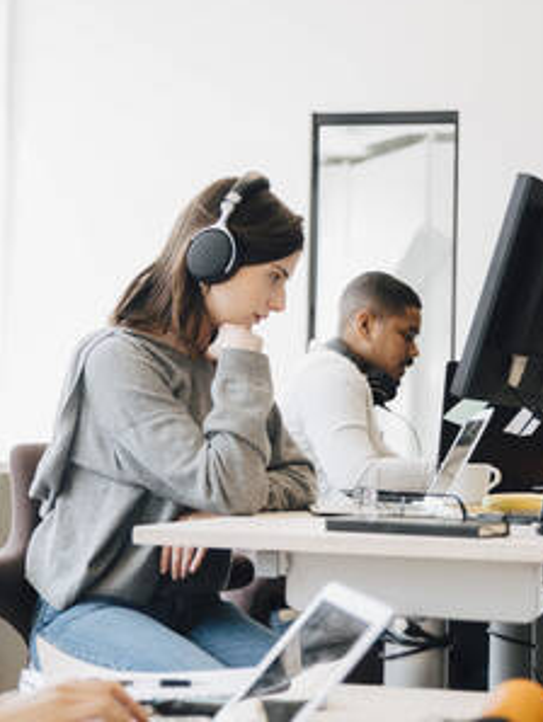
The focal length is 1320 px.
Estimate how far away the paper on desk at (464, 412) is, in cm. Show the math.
Endpoints: (445, 420), (485, 402)
Actual span ≈ 8.1 cm
Span in pixels = √((485 - 445)² + (420 - 402)²) = 44 px
Distance from the camera = focal length · actual span / span in pixels = 1320 · 8.1 / 44 = 243.0 cm
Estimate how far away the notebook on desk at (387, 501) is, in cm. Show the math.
Endpoints: (315, 507), (489, 422)
Actual span ≈ 32.0 cm
Span in pixels = √((489 - 315)² + (507 - 422)²) = 194 px
Distance from the camera = focal length · actual span / span in pixels = 1320 · 32.0 / 194 = 217.7 cm
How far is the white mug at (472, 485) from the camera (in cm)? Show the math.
Endpoints: (493, 466), (463, 503)
Actual span ≈ 8.9 cm
Span in pixels = √((493 - 463)² + (503 - 466)²) = 48 px
Distance from the camera = focal length · actual span / span in pixels = 1320 · 8.9 / 48 = 244.8 cm
